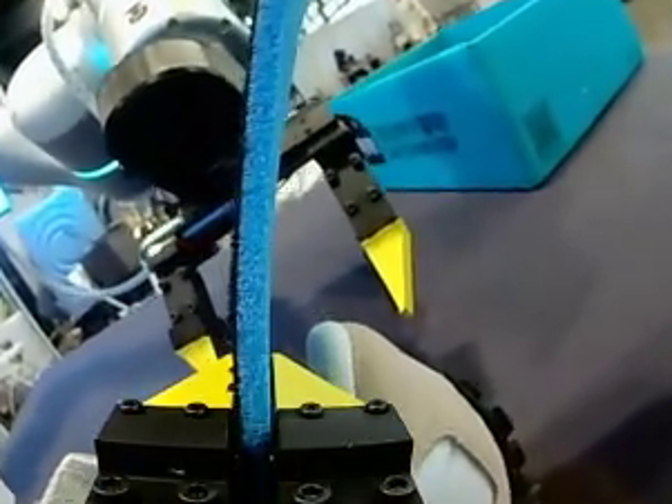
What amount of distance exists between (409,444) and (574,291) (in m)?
0.223

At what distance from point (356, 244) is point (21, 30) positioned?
720.0 cm

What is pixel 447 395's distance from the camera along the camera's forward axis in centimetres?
12.8

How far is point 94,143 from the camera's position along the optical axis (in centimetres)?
33.7

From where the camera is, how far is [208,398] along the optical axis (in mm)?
95

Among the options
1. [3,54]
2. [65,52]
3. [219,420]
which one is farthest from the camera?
[3,54]

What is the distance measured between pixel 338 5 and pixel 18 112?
7939mm

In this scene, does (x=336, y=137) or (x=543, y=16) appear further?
(x=543, y=16)

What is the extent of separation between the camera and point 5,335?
11.791 ft

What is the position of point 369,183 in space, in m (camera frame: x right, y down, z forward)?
(0.015, -0.031, 0.213)

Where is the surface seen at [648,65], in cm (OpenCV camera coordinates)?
(39.4, -20.3, 44.9)

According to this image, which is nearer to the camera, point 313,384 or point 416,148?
point 313,384

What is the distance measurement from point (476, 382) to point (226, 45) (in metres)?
0.248

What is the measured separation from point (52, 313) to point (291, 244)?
13.194ft

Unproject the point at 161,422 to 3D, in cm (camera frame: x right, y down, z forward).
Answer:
(-3.2, 3.4, 8.2)

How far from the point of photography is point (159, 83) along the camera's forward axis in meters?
0.179

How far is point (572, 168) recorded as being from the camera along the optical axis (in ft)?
1.252

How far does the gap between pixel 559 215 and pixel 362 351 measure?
277mm

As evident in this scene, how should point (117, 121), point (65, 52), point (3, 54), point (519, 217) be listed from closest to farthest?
1. point (117, 121)
2. point (65, 52)
3. point (519, 217)
4. point (3, 54)

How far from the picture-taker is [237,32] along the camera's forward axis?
26.6 cm

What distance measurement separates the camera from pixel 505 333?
0.268 m

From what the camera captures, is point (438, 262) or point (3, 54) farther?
point (3, 54)

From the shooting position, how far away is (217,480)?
7.6 centimetres
